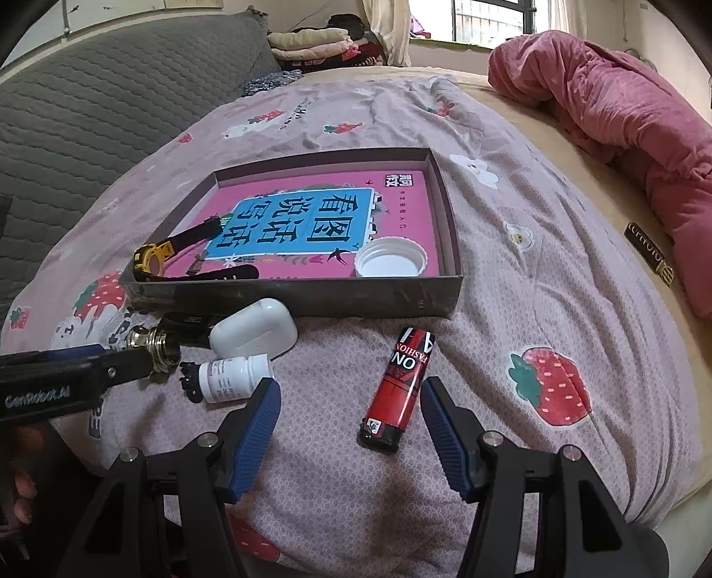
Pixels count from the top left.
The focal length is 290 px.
(1) What's the camera's distance to the yellow-and-black watch seen at <153, 258> (mm)? Tell me briefly.
Solution: Maybe 227 millimeters.
(2) Tell which is farther away: pixel <469, 494> or the white pill bottle seen at <234, 377>. Tell me briefly.
Solution: It's the white pill bottle seen at <234, 377>.
(3) depth from camera for the white cap seen at <390, 263>
In mm, please. Tell me briefly.
Solution: 200 millimeters from the camera.
(4) Please report the distance between the lens and the white earbud case seen at <253, 332>. In mm, please. Tell me briefly.
Solution: It's 173 millimeters away.
(5) Is it the case that pixel <187, 199> is closer to the camera than the shallow dark box seen at <309, 295>?
Solution: No.
(6) Determine whether pixel <396, 264> is located at a distance greater than 80 millimeters from the camera.
Solution: Yes.
(7) Range to the red lighter seen at <402, 384> (mm)? Tell me briefly.
Solution: Roughly 156 millimeters from the viewpoint.
(8) How far into the scene is the brass fitting seen at <155, 346>, counting from the camera (mm)? Tell me briefly.
Solution: I'd estimate 169 millimeters.
